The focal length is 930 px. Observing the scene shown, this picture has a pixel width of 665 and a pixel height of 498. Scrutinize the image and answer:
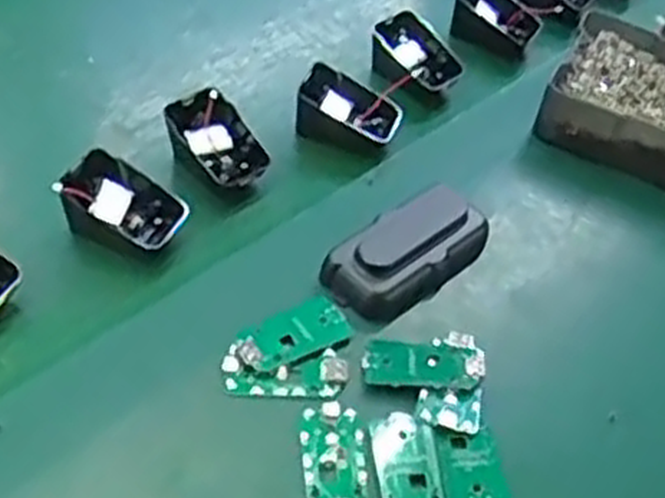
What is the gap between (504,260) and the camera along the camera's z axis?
58.2 cm

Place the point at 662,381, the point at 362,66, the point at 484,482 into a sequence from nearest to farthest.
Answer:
the point at 484,482 < the point at 662,381 < the point at 362,66

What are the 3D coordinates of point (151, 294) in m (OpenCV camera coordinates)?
(-0.103, 0.026, 0.536)

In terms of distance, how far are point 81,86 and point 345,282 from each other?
0.918 feet

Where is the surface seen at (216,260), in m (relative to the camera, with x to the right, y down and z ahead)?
(-0.069, 0.007, 0.561)

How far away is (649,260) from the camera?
61.8 cm

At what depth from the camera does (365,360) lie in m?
0.51

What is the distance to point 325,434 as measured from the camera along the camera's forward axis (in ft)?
1.56

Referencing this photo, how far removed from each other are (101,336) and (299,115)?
21.8 centimetres

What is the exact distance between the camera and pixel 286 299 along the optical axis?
0.55 meters

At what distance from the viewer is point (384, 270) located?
52.8cm

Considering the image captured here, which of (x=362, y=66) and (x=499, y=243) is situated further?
(x=362, y=66)

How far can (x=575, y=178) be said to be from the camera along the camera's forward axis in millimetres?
635

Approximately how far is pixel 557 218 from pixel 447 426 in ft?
0.60

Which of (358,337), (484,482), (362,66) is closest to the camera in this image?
(484,482)

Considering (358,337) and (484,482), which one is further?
(358,337)

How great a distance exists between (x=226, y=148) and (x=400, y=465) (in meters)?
0.24

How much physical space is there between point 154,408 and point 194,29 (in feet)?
1.16

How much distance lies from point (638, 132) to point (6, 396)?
1.388ft

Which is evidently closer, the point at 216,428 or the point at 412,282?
the point at 216,428

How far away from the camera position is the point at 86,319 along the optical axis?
52.0 centimetres

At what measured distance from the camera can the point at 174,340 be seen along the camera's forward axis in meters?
0.51

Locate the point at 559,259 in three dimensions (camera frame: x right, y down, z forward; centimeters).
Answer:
(14.4, 0.6, 59.0)
